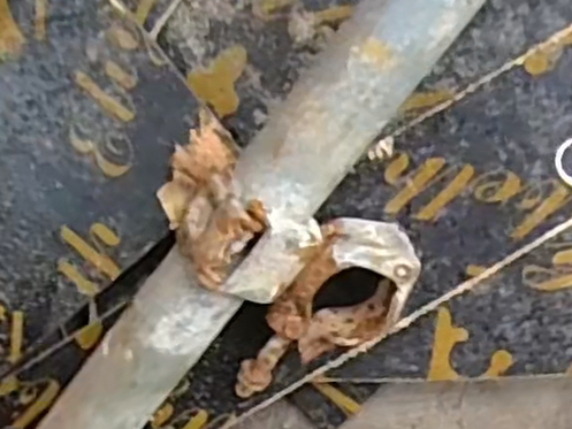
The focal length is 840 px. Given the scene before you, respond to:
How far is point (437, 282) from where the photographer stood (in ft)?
1.590

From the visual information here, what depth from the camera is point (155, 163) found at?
492 millimetres

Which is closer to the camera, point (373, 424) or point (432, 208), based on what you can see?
point (432, 208)

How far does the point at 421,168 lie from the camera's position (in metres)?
0.481

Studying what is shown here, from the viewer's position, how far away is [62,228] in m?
0.506

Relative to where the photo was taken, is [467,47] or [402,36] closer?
[402,36]

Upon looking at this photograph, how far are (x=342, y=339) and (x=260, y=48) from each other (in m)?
0.177

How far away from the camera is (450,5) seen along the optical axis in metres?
0.389

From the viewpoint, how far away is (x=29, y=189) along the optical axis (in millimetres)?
508

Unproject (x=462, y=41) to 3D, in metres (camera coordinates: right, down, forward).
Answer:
(0.101, -0.099, 0.480)

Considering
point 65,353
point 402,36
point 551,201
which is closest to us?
point 402,36

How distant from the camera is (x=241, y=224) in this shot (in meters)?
0.410

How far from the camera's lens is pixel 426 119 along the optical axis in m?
0.478

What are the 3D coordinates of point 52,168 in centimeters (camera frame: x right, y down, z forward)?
(-13.7, -2.7, 50.5)

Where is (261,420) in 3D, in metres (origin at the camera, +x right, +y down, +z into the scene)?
(-0.016, 0.133, 0.544)

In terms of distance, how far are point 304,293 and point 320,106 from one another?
0.101m

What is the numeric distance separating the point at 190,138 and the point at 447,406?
0.764 feet

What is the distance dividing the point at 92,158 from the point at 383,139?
0.169 m

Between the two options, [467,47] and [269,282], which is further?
[467,47]

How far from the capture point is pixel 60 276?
0.507m

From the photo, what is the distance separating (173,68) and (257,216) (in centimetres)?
13.1

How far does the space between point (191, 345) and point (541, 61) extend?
24.7cm

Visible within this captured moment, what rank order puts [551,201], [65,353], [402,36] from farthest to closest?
[65,353]
[551,201]
[402,36]
